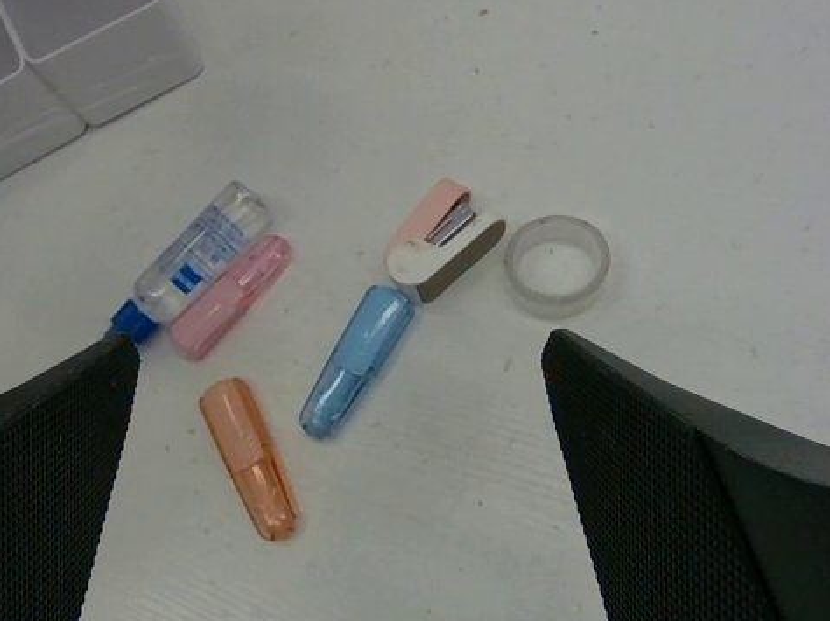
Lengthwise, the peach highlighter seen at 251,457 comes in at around 84 mm.
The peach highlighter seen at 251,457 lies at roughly 342 mm from the camera.
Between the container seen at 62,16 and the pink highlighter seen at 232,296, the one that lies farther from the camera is the container.
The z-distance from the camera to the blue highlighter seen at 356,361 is 348 mm.
